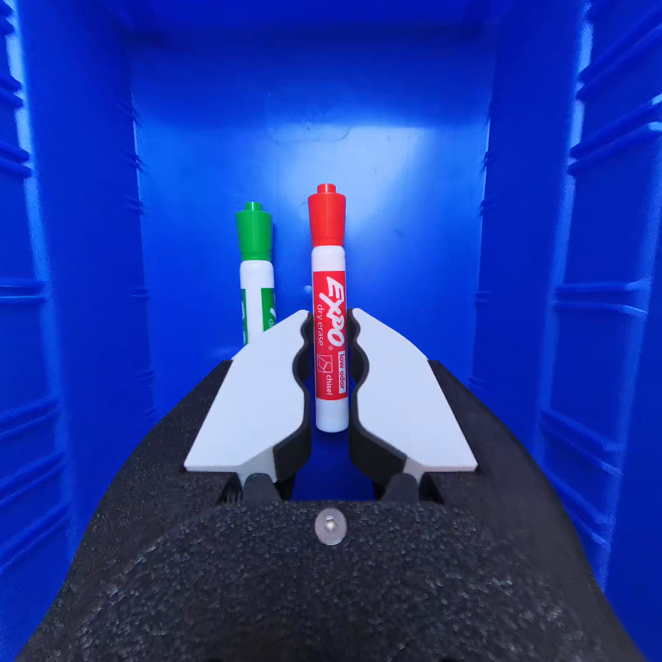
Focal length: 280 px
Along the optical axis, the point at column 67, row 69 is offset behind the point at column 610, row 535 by 30 mm.
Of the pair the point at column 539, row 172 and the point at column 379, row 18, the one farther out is the point at column 379, row 18.
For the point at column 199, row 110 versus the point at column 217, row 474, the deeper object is the point at column 199, row 110.
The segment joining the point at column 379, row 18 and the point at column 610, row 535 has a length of 226 mm.
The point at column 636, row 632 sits 80 mm from the camera.
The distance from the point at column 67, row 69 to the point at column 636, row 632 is 277 mm.
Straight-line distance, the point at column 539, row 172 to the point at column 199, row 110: 164 mm.
